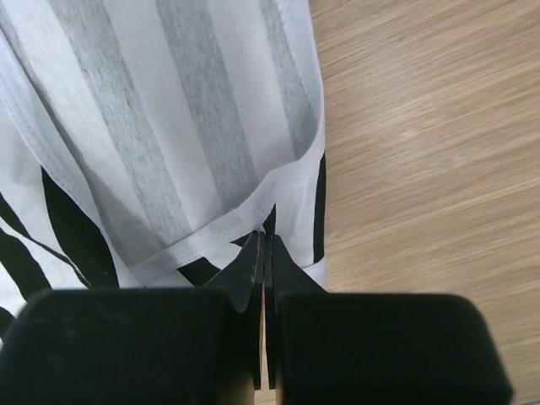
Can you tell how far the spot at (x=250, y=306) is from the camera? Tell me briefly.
In this image, the depth of the spot at (x=250, y=306) is roughly 71 mm.
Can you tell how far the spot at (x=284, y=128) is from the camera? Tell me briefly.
In this image, the depth of the spot at (x=284, y=128) is roughly 142 mm.
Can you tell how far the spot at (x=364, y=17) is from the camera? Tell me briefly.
In this image, the depth of the spot at (x=364, y=17) is roughly 122 mm.
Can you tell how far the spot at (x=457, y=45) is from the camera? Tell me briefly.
In this image, the depth of the spot at (x=457, y=45) is roughly 125 mm.
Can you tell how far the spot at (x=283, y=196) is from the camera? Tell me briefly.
In this image, the depth of the spot at (x=283, y=196) is roughly 156 mm.
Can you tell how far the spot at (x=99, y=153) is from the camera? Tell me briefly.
In this image, the depth of the spot at (x=99, y=153) is roughly 148 mm.
